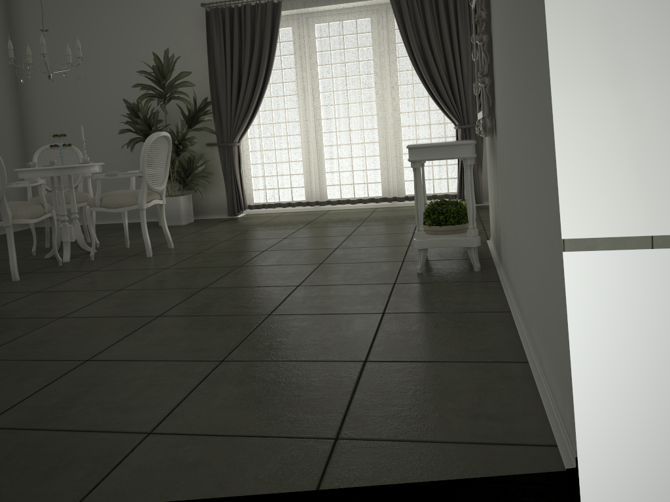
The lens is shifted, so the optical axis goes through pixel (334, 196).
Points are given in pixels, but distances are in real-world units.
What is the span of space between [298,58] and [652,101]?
4.08 m

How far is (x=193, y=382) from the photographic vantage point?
84.5 inches

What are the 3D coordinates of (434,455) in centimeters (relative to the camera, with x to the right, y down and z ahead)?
(26, 69, 153)

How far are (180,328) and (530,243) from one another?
170cm

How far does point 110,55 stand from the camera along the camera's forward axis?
24.7 feet

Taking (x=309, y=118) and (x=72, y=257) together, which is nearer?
(x=72, y=257)

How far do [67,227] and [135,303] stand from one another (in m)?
2.13

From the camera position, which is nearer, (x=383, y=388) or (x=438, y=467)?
(x=438, y=467)

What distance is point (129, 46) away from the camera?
7.49m

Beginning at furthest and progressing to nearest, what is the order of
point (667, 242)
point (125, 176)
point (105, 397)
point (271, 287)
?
point (125, 176)
point (667, 242)
point (271, 287)
point (105, 397)

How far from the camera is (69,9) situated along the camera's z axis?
7.59 m

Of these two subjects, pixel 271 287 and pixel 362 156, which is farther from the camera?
pixel 362 156

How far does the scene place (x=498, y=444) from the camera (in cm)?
156

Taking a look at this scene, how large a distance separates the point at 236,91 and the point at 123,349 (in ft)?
15.8

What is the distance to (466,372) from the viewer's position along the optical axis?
205 cm

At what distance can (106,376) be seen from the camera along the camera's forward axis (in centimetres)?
227

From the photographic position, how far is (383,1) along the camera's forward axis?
6.76m

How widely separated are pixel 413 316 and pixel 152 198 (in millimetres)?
3091

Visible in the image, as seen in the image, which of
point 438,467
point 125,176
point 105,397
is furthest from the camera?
point 125,176

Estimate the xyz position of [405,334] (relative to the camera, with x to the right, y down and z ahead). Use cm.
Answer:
(31, 60, 250)

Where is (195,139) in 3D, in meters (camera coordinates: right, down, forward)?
(-1.80, -0.73, 7.43)

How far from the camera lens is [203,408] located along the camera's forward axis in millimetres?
1916

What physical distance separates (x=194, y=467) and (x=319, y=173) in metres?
5.59
